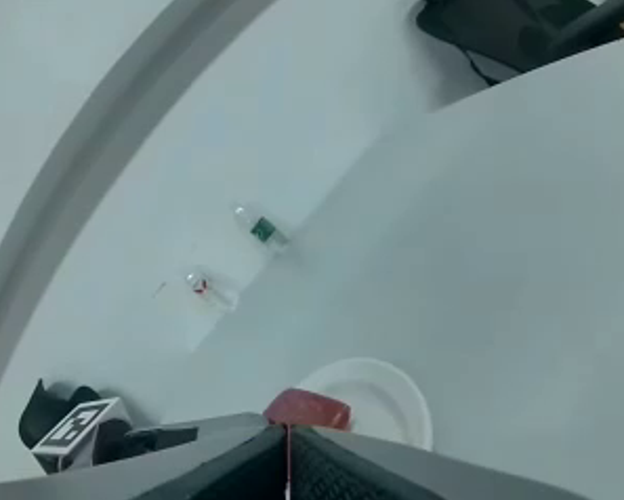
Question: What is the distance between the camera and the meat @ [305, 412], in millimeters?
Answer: 195 millimeters

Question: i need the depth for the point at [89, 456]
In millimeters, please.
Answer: 164 millimeters

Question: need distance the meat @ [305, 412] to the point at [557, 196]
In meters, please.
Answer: 0.240 meters

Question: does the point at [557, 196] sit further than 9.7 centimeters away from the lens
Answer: yes

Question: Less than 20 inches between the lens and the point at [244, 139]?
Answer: no

